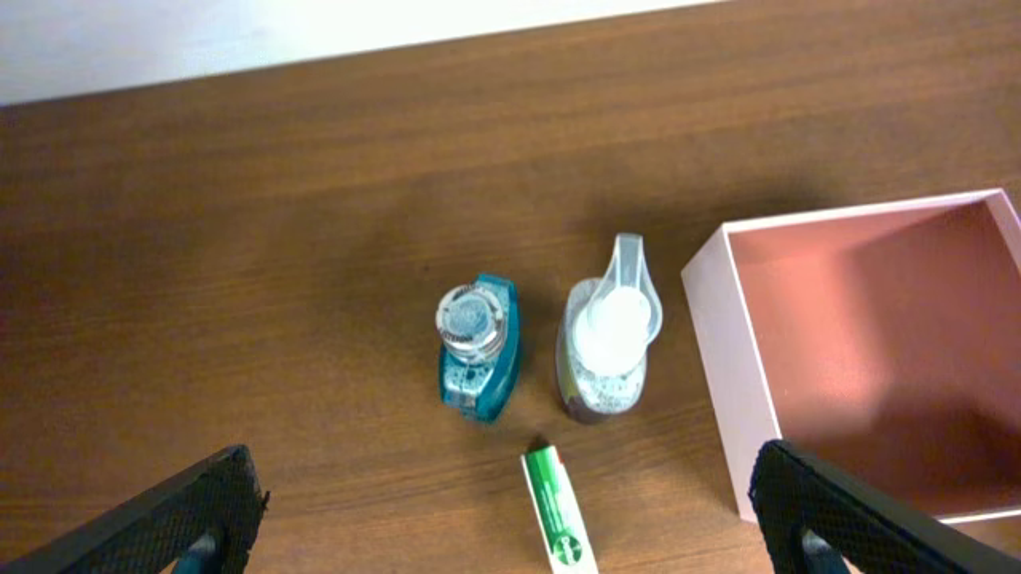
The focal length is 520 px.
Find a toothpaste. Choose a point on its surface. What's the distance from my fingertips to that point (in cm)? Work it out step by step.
Where the fingertips would meet: pixel (508, 471), depth ≈ 9.5 cm
Toothpaste: pixel (565, 539), depth ≈ 31.5 cm
Forward = object depth - fingertip depth = 31.5 - 9.5 = 22.0 cm
Right of the fingertips ≈ 3.3 cm
Down from the fingertips ≈ 12.0 cm
Straight-line distance = √(forward² + right² + down²) = √(22.0² + 3.3² + 12.0²) = 25.3 cm
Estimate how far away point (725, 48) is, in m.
0.499
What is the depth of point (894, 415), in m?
0.385
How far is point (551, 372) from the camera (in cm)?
40.6
